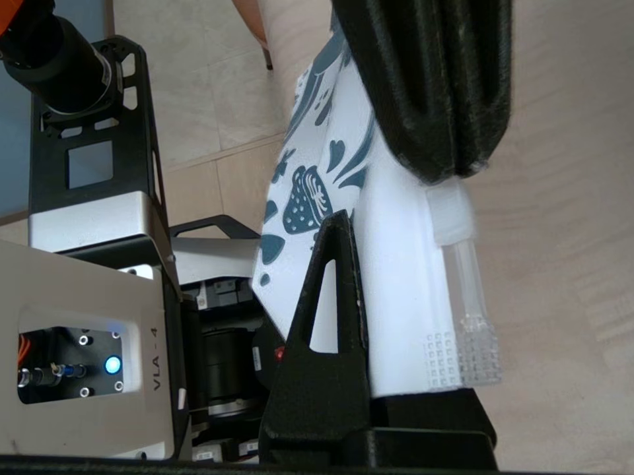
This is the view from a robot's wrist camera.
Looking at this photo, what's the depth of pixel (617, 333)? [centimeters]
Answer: Estimated at 21.0 cm.
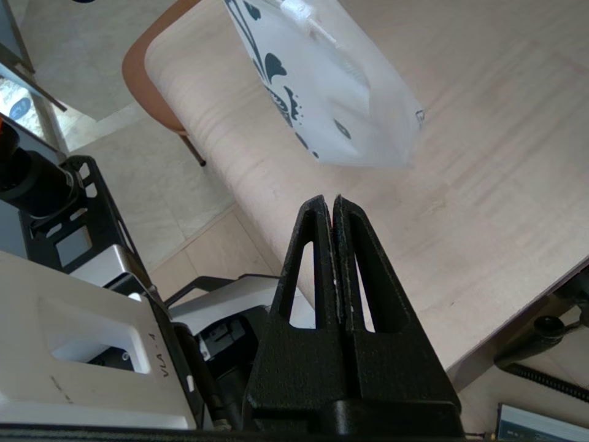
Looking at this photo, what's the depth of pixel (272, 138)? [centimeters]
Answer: Estimated at 34.6 cm.
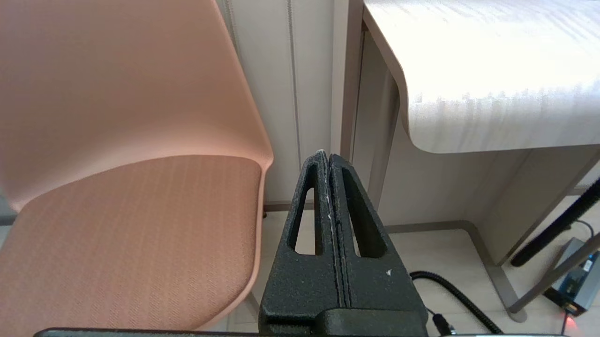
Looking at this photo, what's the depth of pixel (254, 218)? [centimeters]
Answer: Estimated at 53.2 cm.
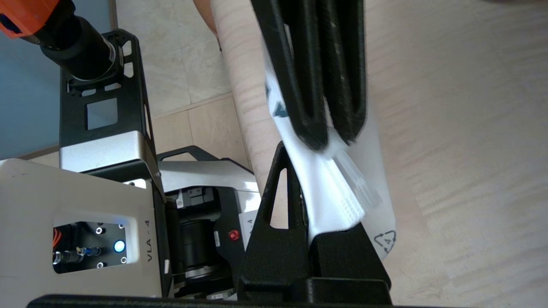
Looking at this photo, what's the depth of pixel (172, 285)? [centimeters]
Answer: Estimated at 44.6 cm.
